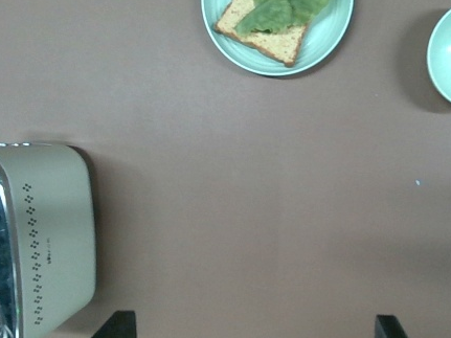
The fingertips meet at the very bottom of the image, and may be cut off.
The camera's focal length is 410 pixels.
Input: Say how far the tool tip is from the toaster. (Unit: centimetres) Use a full sentence.
Output: The separation between the fingertips and the toaster measures 39.9 cm.
